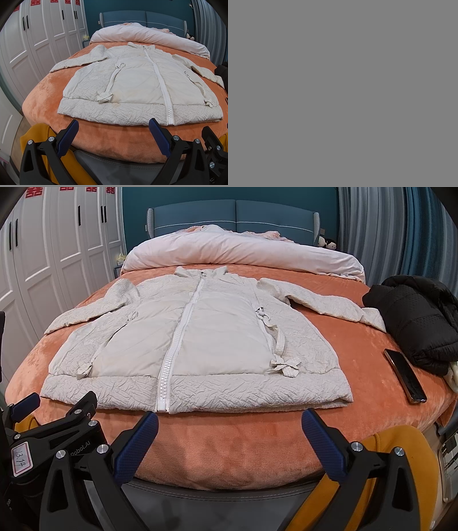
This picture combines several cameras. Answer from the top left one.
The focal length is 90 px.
**What distance separates the orange blanket @ column 47, row 91 from the camera? (in millimeters)**
325 mm.

**I need to know which of the surface at column 53, row 52 and the rolled pale duvet @ column 142, row 35 is farther from the camera.**
The surface at column 53, row 52.

**Tell me if the surface at column 128, row 127 is nearer to the camera than 90 mm. Reply YES or NO.**
NO.

**please estimate depth for the surface at column 109, row 150
(in millimeters)**
156 mm.

